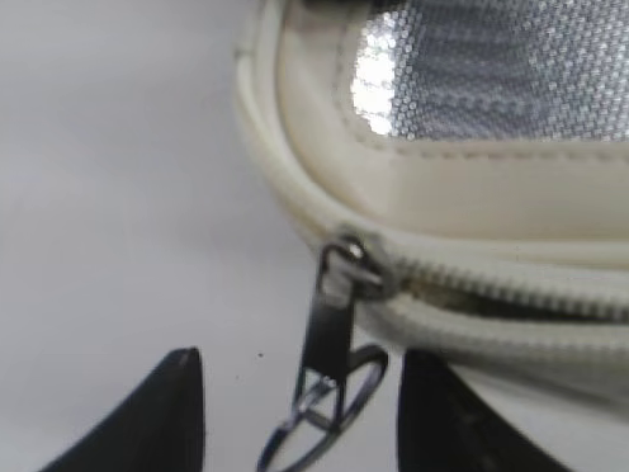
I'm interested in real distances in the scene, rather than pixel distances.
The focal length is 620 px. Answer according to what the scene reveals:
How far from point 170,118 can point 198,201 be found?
1.83 inches

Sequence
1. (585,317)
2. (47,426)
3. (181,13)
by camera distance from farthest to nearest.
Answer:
(181,13) → (47,426) → (585,317)

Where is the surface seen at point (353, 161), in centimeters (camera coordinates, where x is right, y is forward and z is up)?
(0.6, 9.5, 1.1)

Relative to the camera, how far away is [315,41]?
10.0 cm

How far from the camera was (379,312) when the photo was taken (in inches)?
3.54

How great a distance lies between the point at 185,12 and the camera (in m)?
0.30

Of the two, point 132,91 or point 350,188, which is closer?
point 350,188

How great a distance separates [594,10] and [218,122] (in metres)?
0.20

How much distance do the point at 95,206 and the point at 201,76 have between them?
7.7cm

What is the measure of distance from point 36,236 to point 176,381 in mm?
214

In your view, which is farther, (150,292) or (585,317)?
(150,292)

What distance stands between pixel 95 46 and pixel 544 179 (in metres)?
0.28

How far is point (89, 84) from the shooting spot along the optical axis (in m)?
0.31

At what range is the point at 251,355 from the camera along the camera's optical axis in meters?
0.24

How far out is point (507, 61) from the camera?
96 millimetres

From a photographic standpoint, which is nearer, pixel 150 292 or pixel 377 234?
pixel 377 234

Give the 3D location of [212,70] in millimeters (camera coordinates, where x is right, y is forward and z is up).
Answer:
(-48, 287, 77)

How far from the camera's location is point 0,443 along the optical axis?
10.03 inches

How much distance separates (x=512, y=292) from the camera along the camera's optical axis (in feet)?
0.26

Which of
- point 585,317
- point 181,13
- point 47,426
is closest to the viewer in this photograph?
point 585,317

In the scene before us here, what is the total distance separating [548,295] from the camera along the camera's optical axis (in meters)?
0.08

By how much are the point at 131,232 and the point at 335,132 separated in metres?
0.19

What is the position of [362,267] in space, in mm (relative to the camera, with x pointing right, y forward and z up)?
(7, 86, -4)
